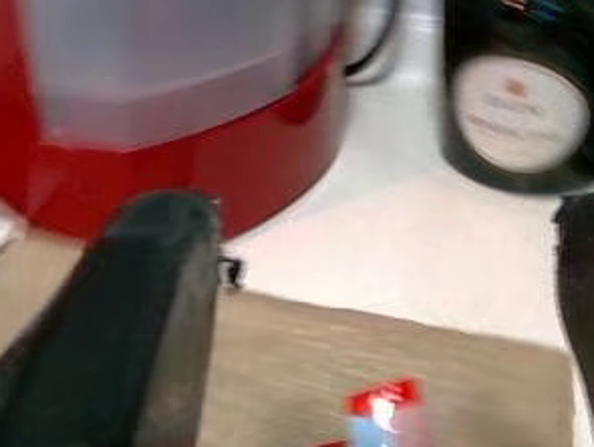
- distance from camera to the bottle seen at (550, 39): 32.1 cm.
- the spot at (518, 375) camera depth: 27.3 cm.
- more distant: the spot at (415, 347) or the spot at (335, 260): The spot at (335, 260).
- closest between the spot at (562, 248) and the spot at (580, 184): The spot at (562, 248).
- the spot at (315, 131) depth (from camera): 37.4 cm.
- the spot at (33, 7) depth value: 26.7 cm.
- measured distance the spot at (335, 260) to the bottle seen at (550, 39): 12.5 cm.
